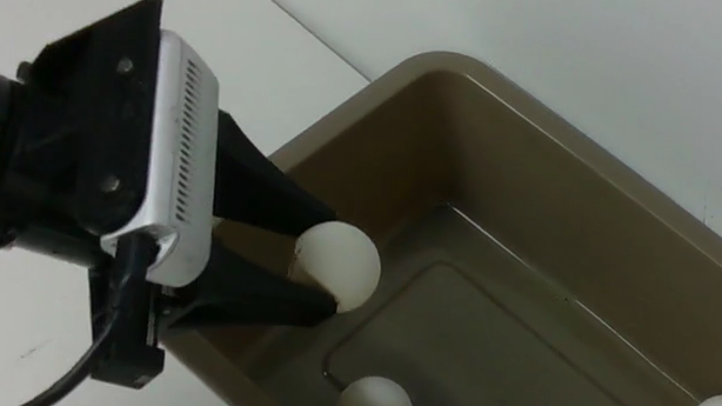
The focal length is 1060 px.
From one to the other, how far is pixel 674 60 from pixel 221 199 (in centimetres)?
21.3

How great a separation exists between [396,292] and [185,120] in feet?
0.856

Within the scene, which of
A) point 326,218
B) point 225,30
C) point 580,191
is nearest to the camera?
point 326,218

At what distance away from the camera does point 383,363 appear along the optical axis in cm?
60.2

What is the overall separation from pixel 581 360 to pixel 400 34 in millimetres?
215

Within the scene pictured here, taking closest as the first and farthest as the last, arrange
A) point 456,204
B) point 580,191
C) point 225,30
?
point 580,191, point 456,204, point 225,30

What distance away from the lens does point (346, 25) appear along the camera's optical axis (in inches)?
25.95

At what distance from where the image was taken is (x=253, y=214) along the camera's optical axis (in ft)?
1.529

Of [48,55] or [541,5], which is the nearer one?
[48,55]

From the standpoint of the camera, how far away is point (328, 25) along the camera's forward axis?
672mm

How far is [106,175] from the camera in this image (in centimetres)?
39.1

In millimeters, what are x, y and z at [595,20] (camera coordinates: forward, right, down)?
(508, 111, -87)

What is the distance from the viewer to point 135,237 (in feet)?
1.251

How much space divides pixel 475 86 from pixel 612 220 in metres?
0.102

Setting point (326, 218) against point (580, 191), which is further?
point (580, 191)

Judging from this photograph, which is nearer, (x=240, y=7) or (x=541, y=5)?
(x=541, y=5)

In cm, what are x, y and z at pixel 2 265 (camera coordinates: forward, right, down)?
(71.7, -22.2, 4.1)

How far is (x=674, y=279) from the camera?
0.542 m

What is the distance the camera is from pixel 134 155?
387 millimetres

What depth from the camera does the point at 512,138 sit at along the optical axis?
57.7 centimetres

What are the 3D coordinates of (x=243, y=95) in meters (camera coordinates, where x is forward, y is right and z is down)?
(0.737, -0.076, -0.070)

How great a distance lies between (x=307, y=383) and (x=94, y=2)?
354 millimetres

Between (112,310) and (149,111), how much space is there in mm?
71
